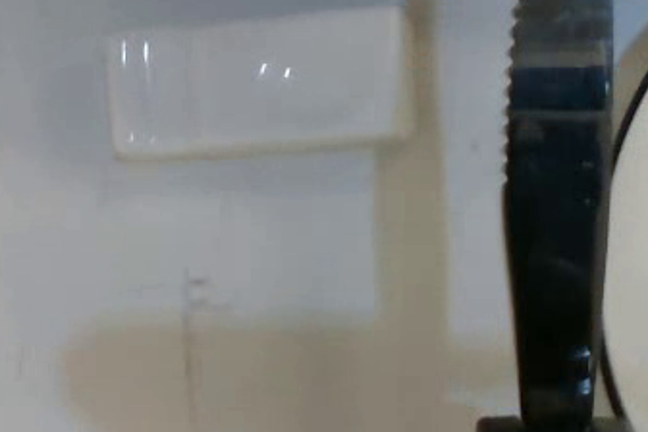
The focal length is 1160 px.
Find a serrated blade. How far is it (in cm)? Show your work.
Position in the image: (560, 105)
Endpoints: (507, 122), (609, 127)
Size in the image = √((609 − 507)² + (127 − 122)²) = 102 px
Physical size ≈ 1.3 cm
Distance = focal length × physical size / size in the image = 1160 × 1.3 / 102 = 14.8 cm
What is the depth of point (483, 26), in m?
0.289
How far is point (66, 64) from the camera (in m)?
0.303
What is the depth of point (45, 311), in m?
0.308
